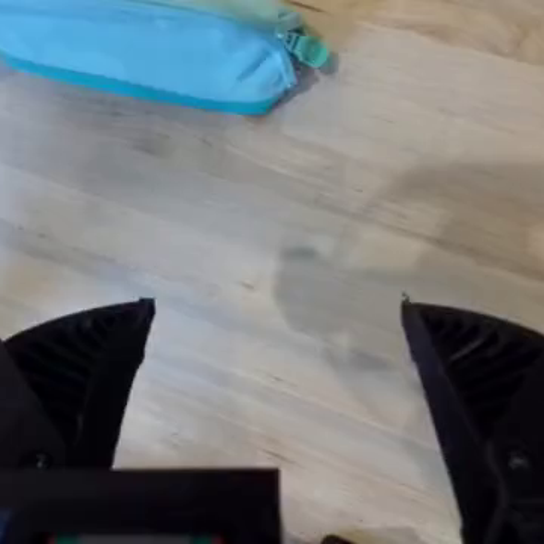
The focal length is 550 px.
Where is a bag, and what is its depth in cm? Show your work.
Position in the image: (138, 49)
Endpoints: (3, 57), (331, 57)
Span in pixels = 331 - 3 = 328 px
Actual span ≈ 23.1 cm
Distance from the camera = focal length × actual span / span in pixels = 550 × 23.1 / 328 = 38.7 cm
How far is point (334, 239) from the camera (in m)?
0.414
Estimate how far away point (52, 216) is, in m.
0.459
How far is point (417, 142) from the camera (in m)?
0.394
